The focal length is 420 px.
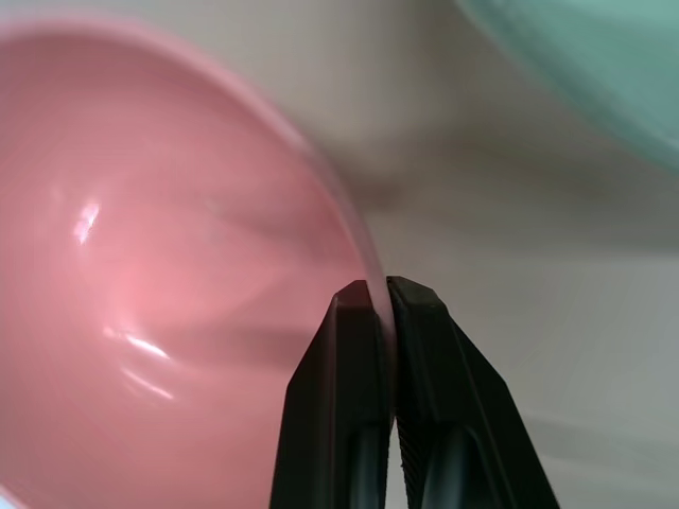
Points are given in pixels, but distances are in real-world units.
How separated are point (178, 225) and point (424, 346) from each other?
87 millimetres

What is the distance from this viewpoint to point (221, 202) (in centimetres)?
11.6

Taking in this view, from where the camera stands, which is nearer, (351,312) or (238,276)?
(351,312)

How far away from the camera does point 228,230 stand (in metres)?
0.120

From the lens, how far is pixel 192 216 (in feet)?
0.400

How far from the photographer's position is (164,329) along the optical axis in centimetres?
13.4

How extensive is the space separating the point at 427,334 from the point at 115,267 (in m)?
0.108

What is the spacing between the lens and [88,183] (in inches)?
4.79

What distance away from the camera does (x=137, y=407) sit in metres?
0.134

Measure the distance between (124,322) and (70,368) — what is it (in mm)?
22

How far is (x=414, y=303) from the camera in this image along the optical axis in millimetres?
75

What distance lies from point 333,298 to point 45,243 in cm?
10.2

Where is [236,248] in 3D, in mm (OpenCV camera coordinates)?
(-30, -2, 122)

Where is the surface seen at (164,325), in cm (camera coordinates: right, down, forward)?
(-5.6, 2.2, 13.3)

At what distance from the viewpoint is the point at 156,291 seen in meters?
0.132

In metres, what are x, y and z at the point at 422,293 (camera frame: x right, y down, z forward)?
(0.016, 0.007, 0.078)

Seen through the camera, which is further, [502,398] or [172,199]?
[172,199]

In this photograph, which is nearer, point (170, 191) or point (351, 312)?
point (351, 312)

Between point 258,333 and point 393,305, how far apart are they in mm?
59

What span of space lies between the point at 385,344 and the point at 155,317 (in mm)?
90

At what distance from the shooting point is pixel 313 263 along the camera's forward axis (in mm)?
112
